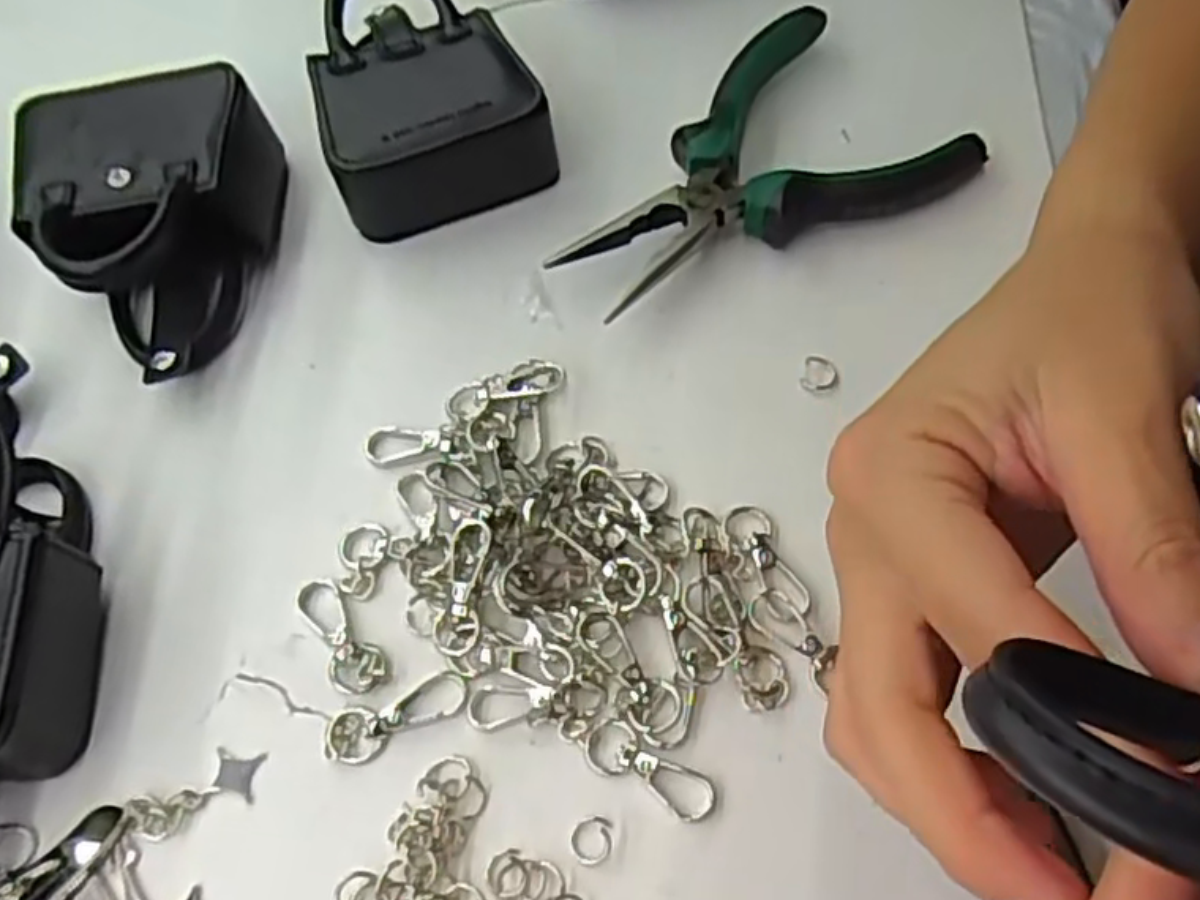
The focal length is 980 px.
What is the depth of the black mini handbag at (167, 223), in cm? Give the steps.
Edge pixels: (149, 75), (149, 383)
True span parallel to the image plane ≈ 10.3 cm
Apparent span = 383 - 75 = 308 px
Distance from the camera = focal length * true span / apparent span = 980 * 10.3 / 308 = 32.8 cm
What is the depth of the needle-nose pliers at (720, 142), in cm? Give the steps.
Edge pixels: (813, 6), (578, 263)
True span parallel to the image plane ≈ 12.5 cm
Apparent span = sqrt((813 - 578)^2 + (263 - 6)^2) = 348 px
Distance from the camera = focal length * true span / apparent span = 980 * 12.5 / 348 = 35.2 cm
